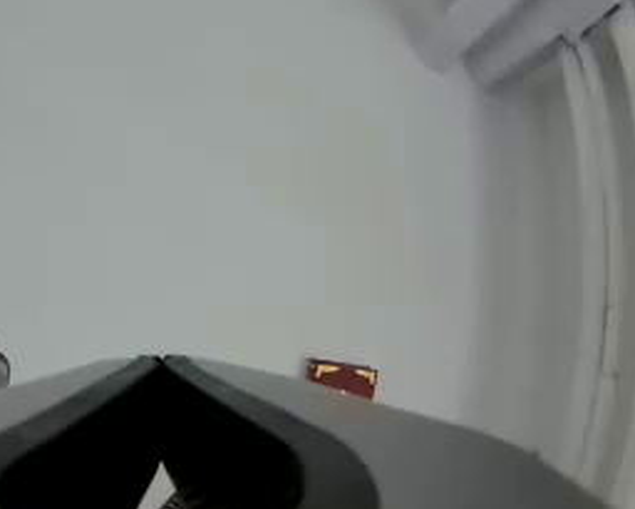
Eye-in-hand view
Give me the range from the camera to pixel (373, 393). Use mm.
1053
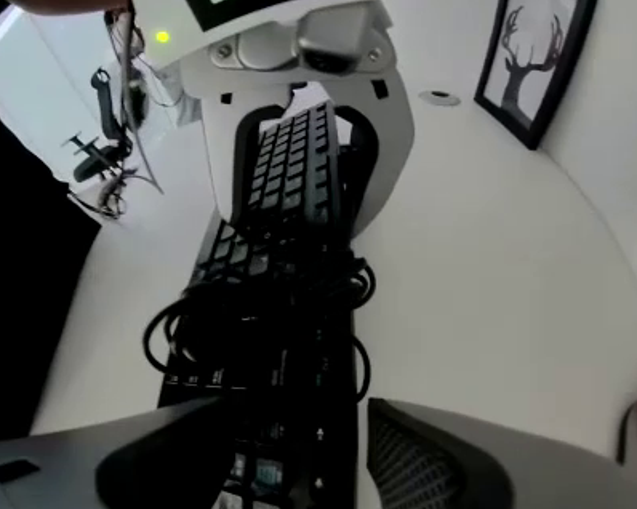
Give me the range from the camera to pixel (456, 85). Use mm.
439
